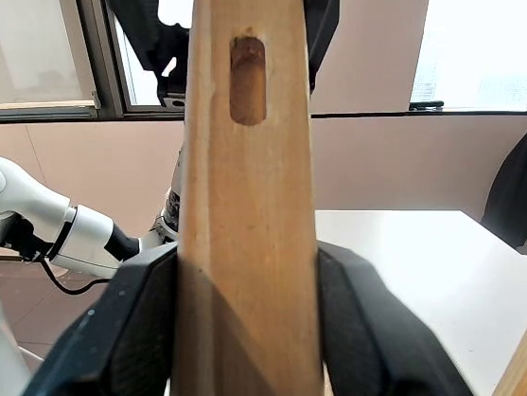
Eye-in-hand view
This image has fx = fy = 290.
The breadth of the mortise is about 1.2 cm.
